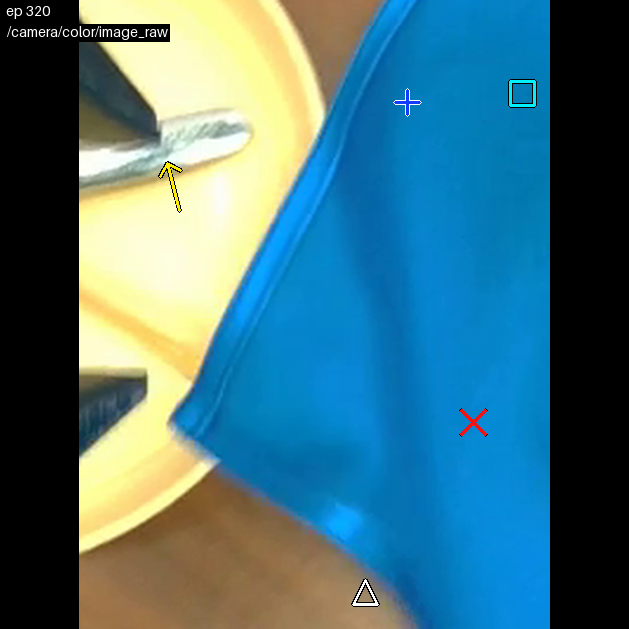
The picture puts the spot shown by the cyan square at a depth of 10.3 inches.
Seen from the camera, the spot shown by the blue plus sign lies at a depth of 10.4 inches.
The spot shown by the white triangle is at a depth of 9.9 inches.
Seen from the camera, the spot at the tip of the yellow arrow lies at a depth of 10.3 inches.
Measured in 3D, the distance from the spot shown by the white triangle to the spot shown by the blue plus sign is 5.4 inches.
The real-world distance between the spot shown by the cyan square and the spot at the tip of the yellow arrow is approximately 4.1 inches.
